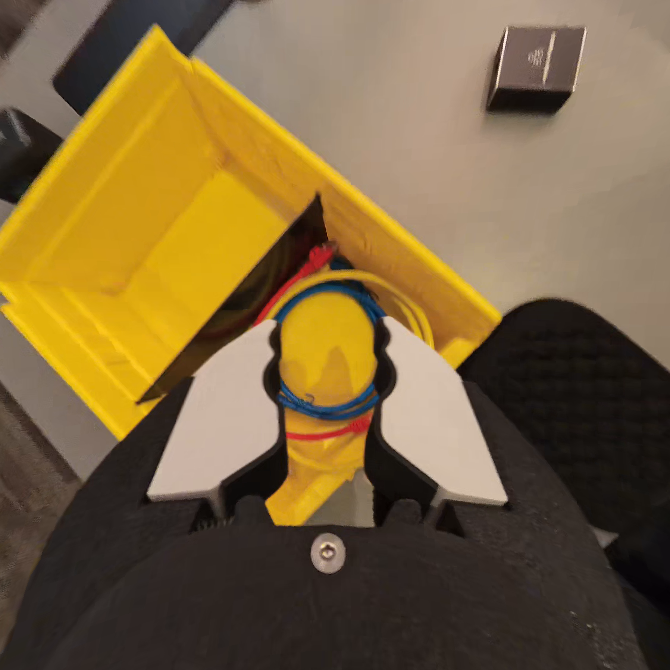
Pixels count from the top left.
> What is the direct line distance between pixel (x=19, y=289) and pixel (x=527, y=326)?
(a) 0.390 meters
(b) 0.713 meters
a
> Which is the more distant of pixel (x=375, y=397) and pixel (x=276, y=381)?
(a) pixel (x=276, y=381)
(b) pixel (x=375, y=397)
b
> what is distance of the grey bench near (x=400, y=120) to the camera
(a) 0.190 meters
(b) 0.275 meters
(c) 0.131 meters
b
> Give the 3D distance separating pixel (x=276, y=381) and the grey bench near (x=400, y=120).
(a) 0.189 meters
(b) 0.416 meters
(c) 0.280 meters
c
> For pixel (x=11, y=9) and pixel (x=527, y=326), which is farther from the camera?
(a) pixel (x=11, y=9)
(b) pixel (x=527, y=326)
a
> distance camera pixel (x=19, y=289)
(a) 0.225 meters
(b) 0.582 meters
(c) 0.938 meters
(d) 0.362 meters
a
> Is pixel (x=136, y=448) further away from the camera than pixel (x=157, y=332)?
(a) No
(b) Yes
a
> Judging from the image, how far is pixel (x=157, y=332) from pixel (x=375, y=397)?
(a) 0.690 meters
(b) 0.224 meters
(c) 0.393 meters
(d) 0.127 meters
b
